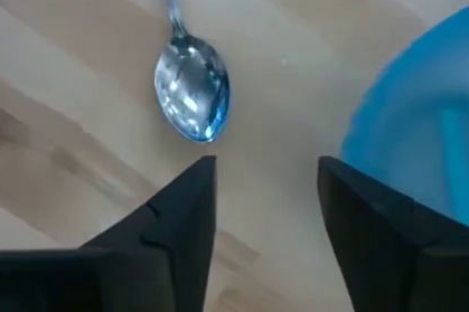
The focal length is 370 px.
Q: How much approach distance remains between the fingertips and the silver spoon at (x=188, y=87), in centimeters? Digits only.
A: 9.8
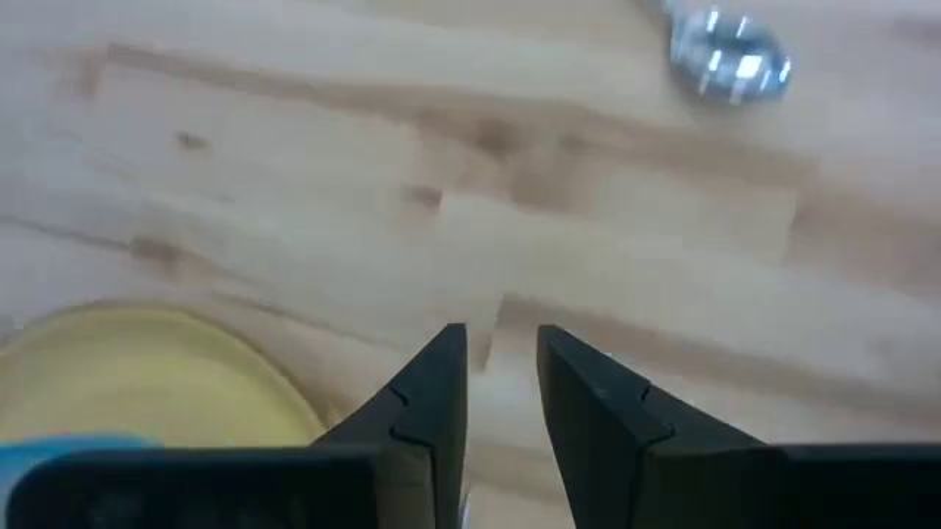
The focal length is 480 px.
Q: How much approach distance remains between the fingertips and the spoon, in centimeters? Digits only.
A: 19.6
